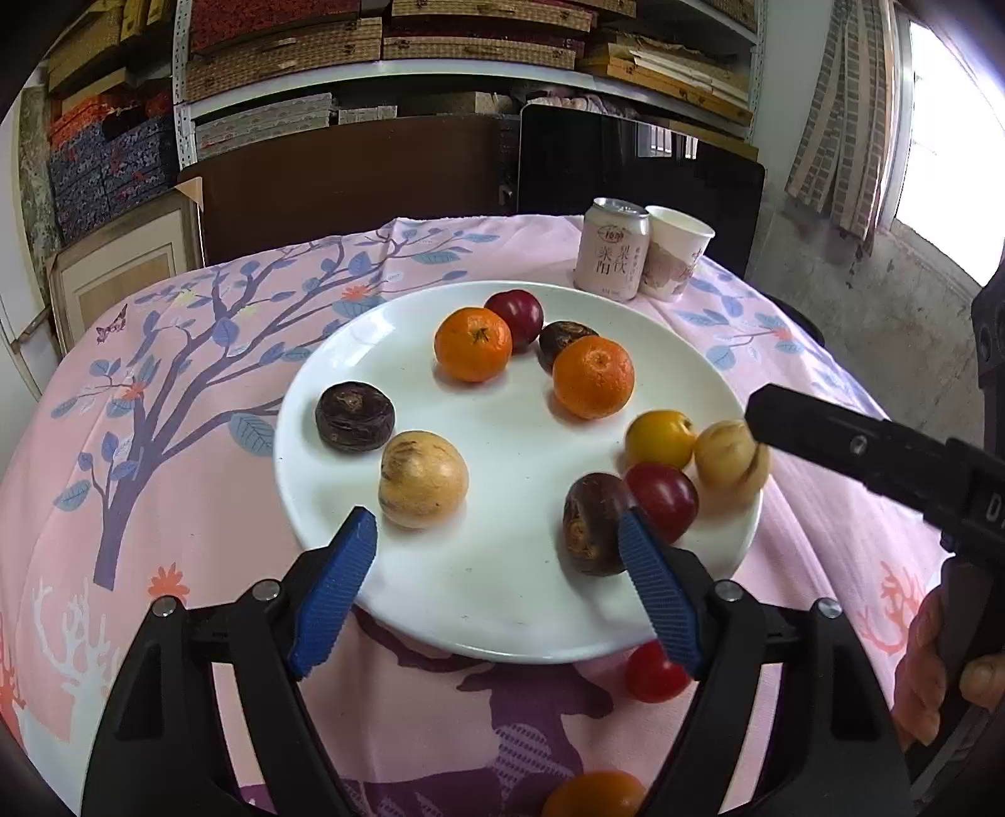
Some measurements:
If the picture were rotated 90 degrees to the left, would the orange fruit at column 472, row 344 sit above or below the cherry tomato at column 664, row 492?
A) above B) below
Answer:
B
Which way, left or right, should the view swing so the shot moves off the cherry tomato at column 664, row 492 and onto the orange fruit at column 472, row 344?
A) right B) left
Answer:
B
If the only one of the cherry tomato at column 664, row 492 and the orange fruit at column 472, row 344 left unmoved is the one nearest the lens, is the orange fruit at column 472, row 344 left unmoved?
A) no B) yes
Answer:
A
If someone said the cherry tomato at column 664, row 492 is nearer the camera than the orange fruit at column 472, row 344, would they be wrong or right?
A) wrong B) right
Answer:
B
